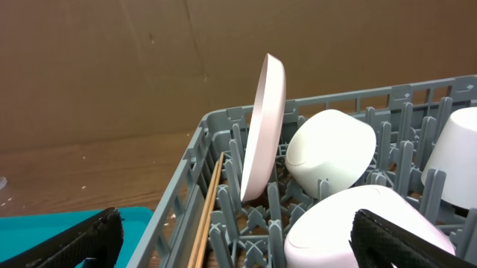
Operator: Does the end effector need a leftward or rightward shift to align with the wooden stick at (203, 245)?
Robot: left
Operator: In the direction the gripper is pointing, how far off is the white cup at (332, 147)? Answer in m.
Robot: 0.166 m
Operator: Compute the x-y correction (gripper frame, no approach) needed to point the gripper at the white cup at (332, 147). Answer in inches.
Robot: 4.1 in right / 2.2 in down
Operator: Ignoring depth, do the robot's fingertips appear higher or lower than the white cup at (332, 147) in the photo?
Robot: lower
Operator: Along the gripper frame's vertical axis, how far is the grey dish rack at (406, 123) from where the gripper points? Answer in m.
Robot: 0.069 m down
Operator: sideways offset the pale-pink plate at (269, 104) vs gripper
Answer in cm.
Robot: 2.9 cm right
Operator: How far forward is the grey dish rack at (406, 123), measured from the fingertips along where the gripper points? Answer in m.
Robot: 0.275 m
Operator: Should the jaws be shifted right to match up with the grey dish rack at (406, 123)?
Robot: yes
